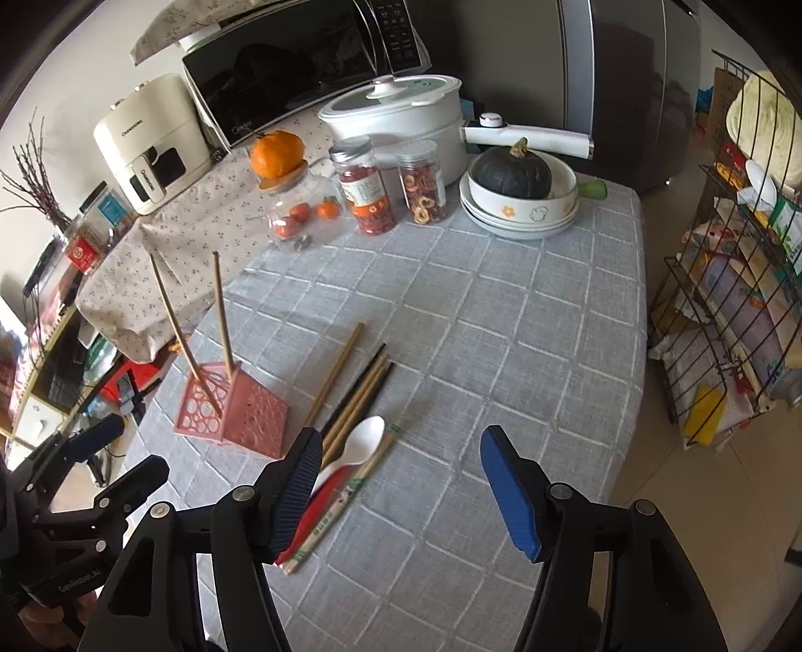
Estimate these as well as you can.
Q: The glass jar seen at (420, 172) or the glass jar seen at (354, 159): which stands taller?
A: The glass jar seen at (354, 159).
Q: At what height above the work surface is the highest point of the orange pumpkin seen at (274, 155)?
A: About 18.7 cm.
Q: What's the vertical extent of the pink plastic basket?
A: About 9.9 cm.
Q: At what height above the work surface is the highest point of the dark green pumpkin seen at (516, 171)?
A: About 10.7 cm.
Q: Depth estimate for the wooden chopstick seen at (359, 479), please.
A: About 27.1 cm.
